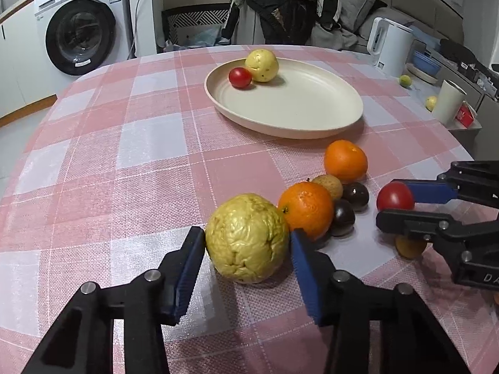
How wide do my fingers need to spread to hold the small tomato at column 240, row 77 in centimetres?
3.0

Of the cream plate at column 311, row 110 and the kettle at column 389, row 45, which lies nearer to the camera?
cream plate

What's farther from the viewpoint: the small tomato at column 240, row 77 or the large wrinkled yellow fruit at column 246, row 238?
small tomato

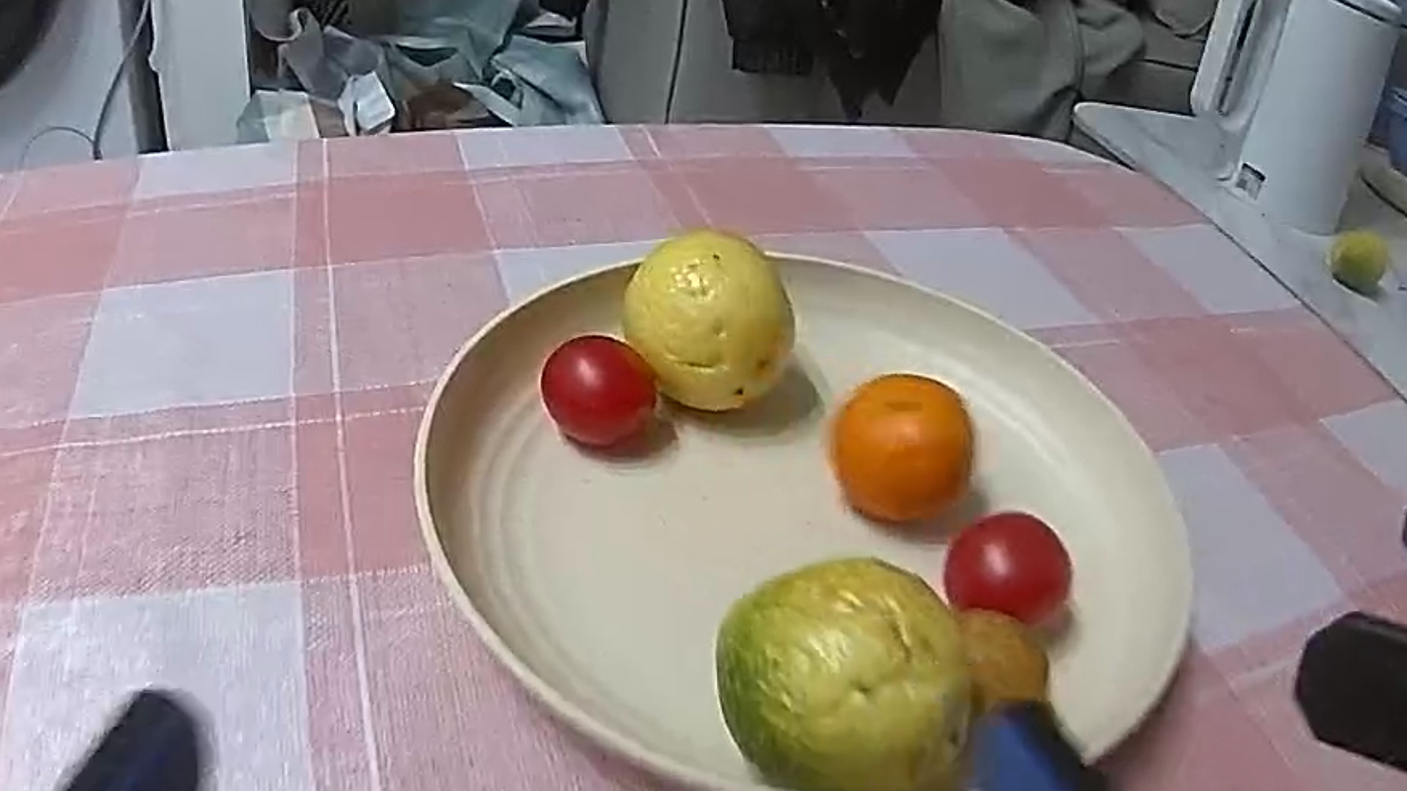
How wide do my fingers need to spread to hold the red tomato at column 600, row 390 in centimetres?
3.0

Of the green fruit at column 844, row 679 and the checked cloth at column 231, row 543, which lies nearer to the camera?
green fruit

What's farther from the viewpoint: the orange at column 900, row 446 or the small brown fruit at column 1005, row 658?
orange

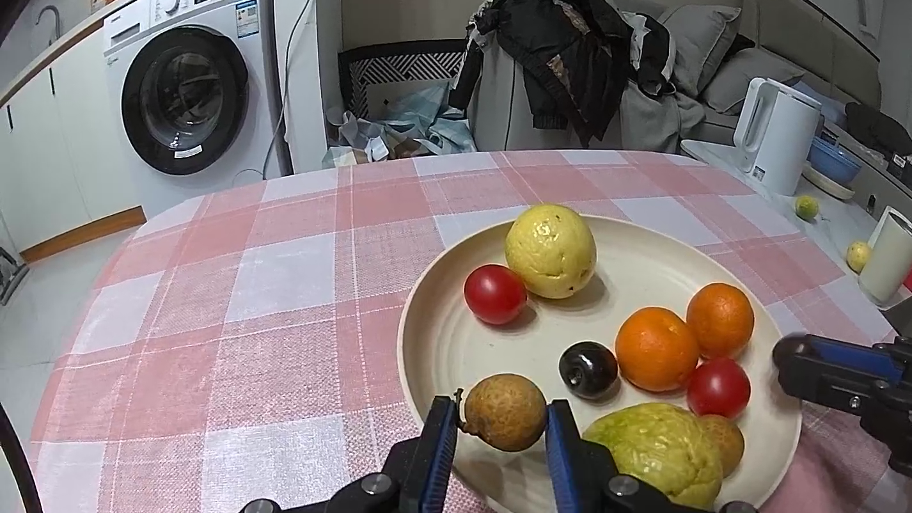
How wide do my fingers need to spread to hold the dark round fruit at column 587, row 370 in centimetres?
2.4

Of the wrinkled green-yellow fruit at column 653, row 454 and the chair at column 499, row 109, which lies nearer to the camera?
wrinkled green-yellow fruit

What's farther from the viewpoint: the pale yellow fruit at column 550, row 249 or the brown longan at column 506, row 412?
pale yellow fruit

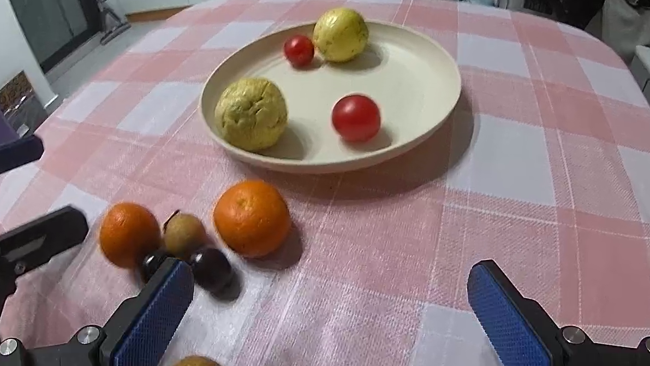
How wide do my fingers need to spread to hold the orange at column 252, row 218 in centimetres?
4.0

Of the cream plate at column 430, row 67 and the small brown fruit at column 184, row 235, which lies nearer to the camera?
small brown fruit

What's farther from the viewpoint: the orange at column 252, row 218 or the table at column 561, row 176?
table

